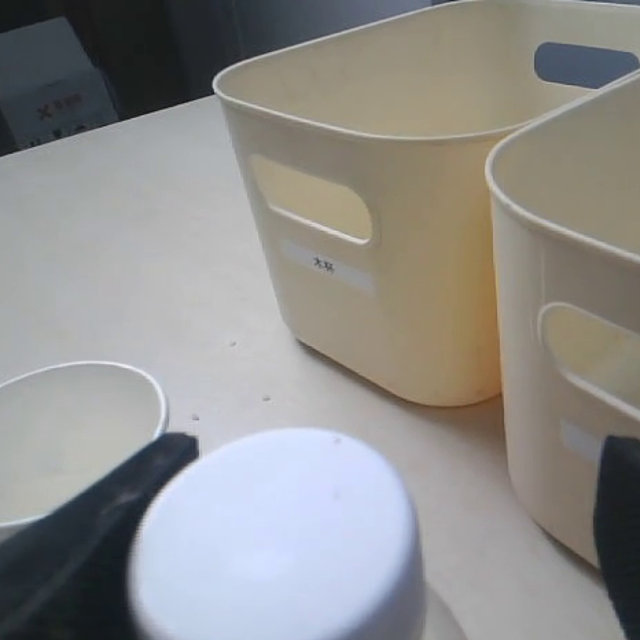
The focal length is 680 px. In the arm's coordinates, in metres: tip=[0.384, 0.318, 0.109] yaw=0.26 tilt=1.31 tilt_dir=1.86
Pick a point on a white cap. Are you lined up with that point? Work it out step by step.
White cap: at (278, 543)
Going straight down, the gripper lands: below the image
Gap right in the image ≈ -0.013 m
Gap up in the image ≈ -0.029 m (measured in the arm's xy plane; from this camera angle, the point appears above the landing spot)
Image right, in the arm's axes = (cos(yaw), sin(yaw)) = (cos(0.26), sin(0.26)) = (0.966, 0.257)
Image up, in the arm's axes = (-sin(yaw), cos(yaw)) = (-0.257, 0.966)
Move = gap right × image right + gap up × image up = -0.013 × (0.966, 0.257) + (-0.029) × (-0.257, 0.966) = (-0.005, -0.031) m
New position = tip + move = (0.384, 0.318) + (-0.005, -0.031) = (0.379, 0.287) m
Distance to move = √((-0.005)² + (-0.031)²) = 0.031 m
Lined up (within 0.02 m)? 0.031 ≥ 0.02, so no
